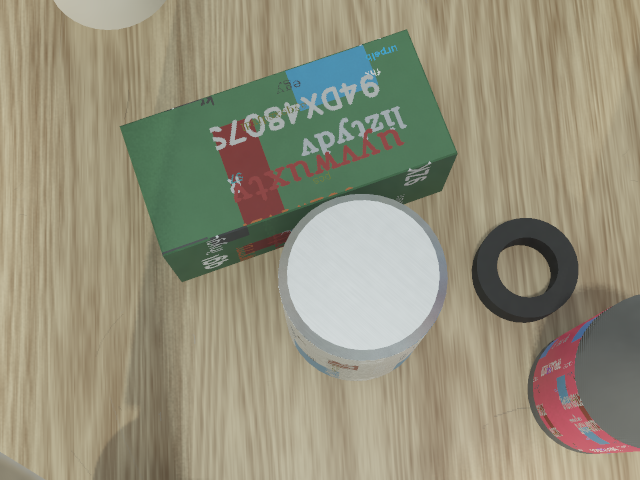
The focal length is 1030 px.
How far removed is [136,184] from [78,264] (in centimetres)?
5.4

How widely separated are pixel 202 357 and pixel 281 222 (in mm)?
93

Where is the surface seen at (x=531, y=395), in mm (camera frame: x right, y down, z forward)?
(110, 81, 532)

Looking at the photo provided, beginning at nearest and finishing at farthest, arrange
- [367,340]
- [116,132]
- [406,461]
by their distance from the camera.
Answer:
[367,340]
[406,461]
[116,132]

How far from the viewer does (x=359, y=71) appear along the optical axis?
0.508 metres

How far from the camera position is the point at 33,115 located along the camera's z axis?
0.576 meters

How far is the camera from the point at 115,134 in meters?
0.574

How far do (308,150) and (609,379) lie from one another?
179 mm

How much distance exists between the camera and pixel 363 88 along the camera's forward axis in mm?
506

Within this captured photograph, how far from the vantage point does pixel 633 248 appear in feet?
1.834

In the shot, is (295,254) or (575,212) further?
(575,212)

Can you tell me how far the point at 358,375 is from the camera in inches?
19.99

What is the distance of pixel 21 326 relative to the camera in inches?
21.66

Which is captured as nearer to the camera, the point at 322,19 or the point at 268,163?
the point at 268,163

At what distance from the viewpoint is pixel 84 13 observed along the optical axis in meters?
0.570

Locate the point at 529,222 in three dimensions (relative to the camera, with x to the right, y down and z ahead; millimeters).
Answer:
(111, -9, 543)

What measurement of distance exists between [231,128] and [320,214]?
80 mm
